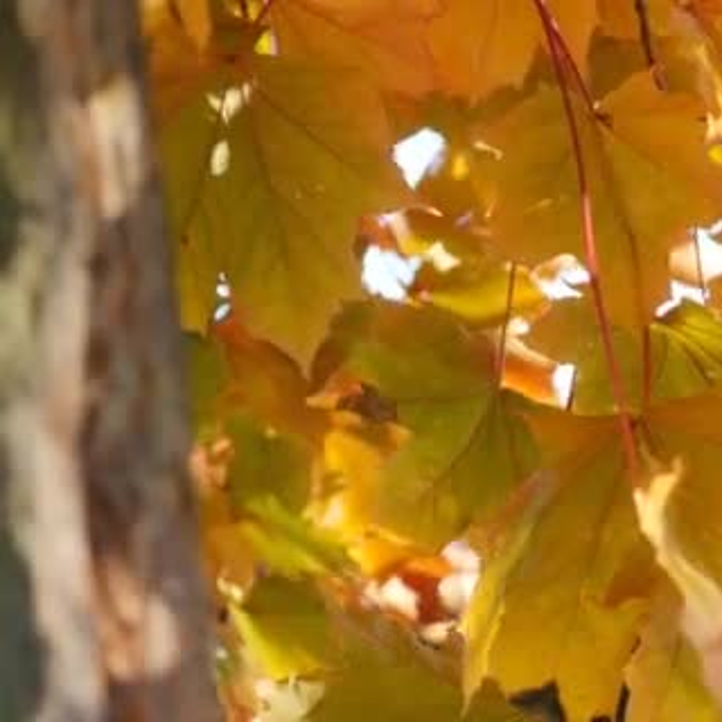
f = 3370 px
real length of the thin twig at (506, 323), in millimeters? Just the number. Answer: 46
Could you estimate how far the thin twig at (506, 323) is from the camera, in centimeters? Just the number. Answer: 133.5
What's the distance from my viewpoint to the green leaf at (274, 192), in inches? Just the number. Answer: 46.1
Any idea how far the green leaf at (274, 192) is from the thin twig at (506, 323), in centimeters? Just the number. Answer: 18.5
